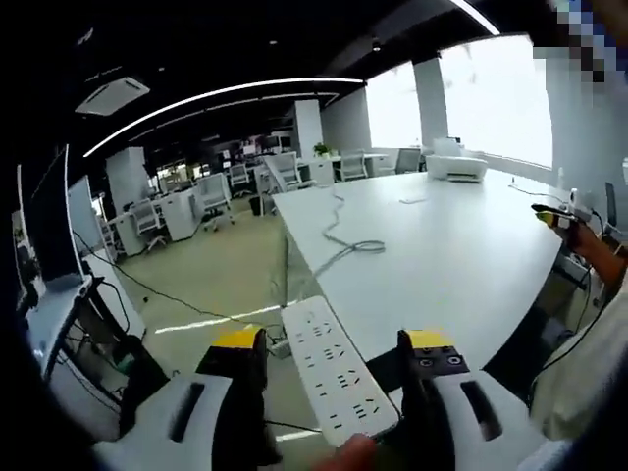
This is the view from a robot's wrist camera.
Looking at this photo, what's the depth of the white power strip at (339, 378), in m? Seen from the camera, the white power strip at (339, 378) lies at a depth of 0.183 m.
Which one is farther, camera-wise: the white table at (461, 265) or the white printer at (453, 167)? Given the white table at (461, 265) and the white printer at (453, 167), the farther one from the lens is the white printer.
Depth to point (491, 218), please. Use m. In camera coordinates, point (491, 218) has a depth of 0.546 m.
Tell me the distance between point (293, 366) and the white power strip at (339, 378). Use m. Measured point to point, point (293, 366) and the white power strip at (339, 378) are 0.913 m apart.
